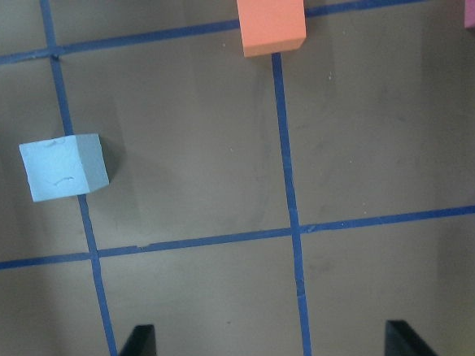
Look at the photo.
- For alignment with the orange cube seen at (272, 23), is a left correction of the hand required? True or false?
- false
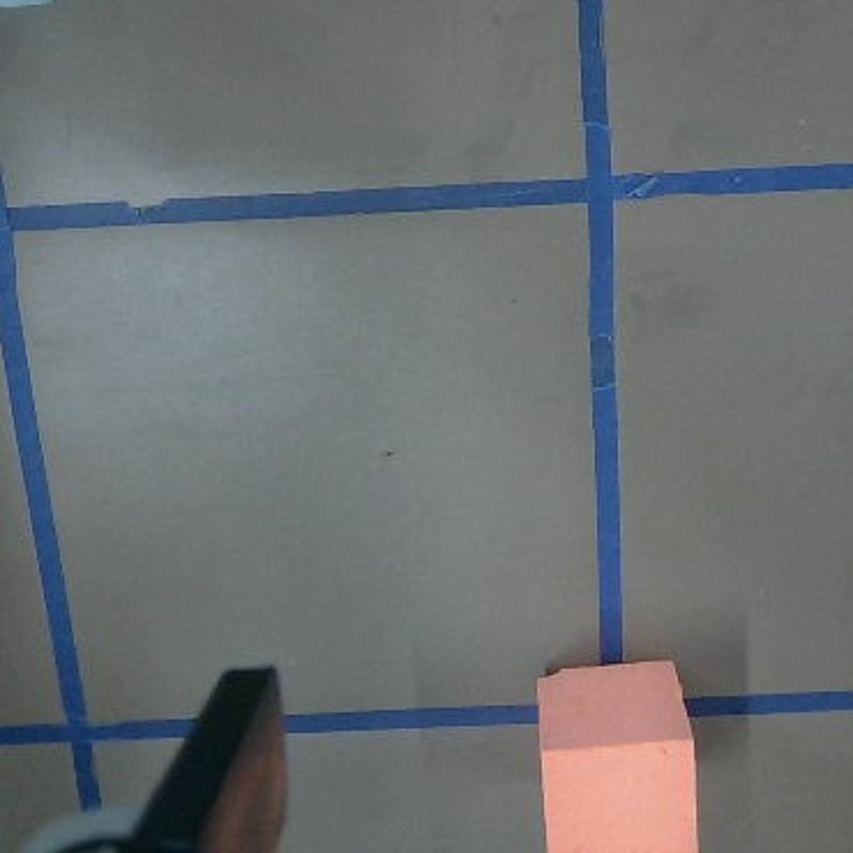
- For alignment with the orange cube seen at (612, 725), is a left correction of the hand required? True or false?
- false
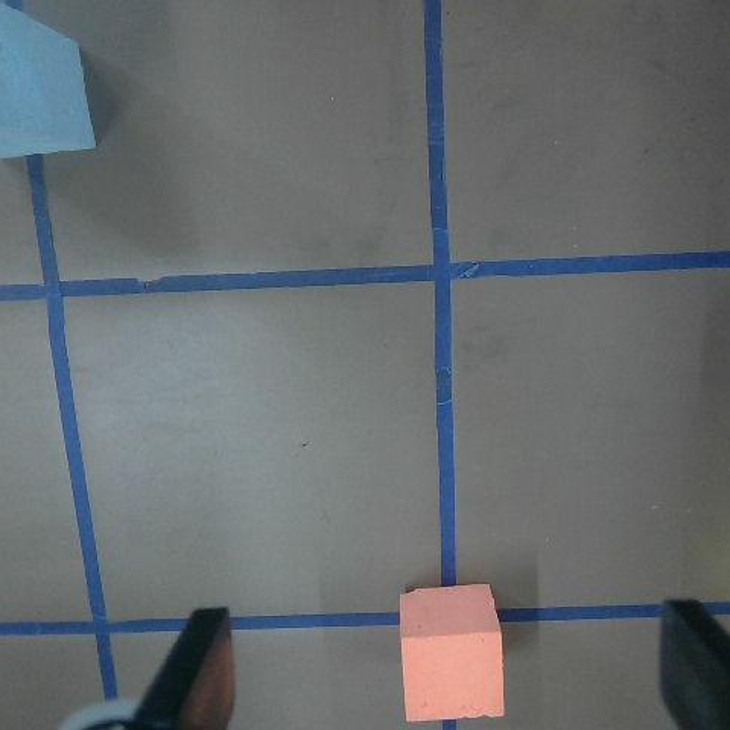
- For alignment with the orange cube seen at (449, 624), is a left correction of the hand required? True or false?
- false
